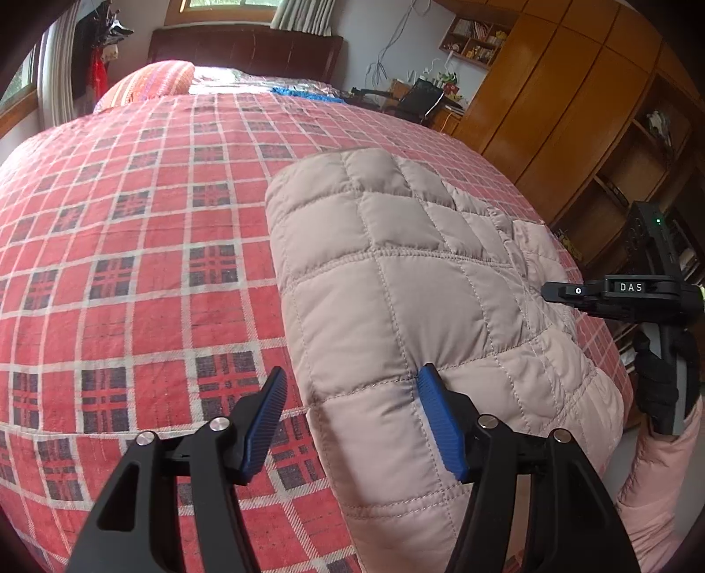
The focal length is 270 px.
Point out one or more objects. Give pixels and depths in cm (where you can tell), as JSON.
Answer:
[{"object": "beige quilted jacket", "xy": [397, 287], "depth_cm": 12.7}, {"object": "red plaid bed", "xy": [132, 265], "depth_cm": 14.8}, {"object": "striped pillow", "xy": [150, 82]}]

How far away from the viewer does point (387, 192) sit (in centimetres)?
17.0

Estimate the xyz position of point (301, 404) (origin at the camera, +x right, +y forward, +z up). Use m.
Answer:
(-0.029, 0.142, -0.060)

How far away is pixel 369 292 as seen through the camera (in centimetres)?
12.4

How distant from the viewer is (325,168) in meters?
0.172

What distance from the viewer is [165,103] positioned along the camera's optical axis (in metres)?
0.313

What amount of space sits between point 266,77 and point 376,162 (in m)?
2.129

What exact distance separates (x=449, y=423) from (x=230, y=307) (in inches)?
5.61

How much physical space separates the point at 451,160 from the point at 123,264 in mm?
560

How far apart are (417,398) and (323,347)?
1.86 inches

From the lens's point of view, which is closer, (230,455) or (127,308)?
(230,455)

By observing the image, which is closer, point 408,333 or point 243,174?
point 408,333

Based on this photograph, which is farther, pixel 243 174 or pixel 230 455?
pixel 243 174

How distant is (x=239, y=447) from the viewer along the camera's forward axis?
0.213 ft

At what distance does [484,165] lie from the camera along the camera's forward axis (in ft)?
1.831

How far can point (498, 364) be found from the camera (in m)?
0.125

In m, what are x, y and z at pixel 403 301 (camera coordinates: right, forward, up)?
(0.024, 0.125, -0.002)

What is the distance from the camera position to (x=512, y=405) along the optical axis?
0.112 meters
